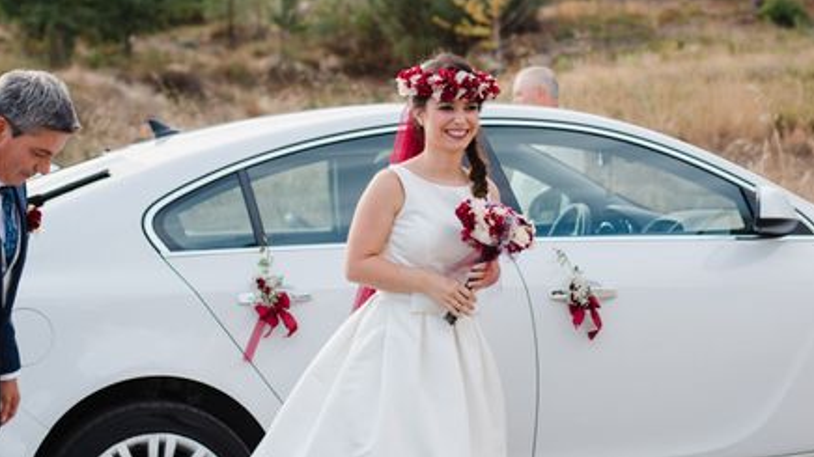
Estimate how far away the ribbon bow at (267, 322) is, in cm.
488.7
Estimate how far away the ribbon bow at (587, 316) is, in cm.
507.0
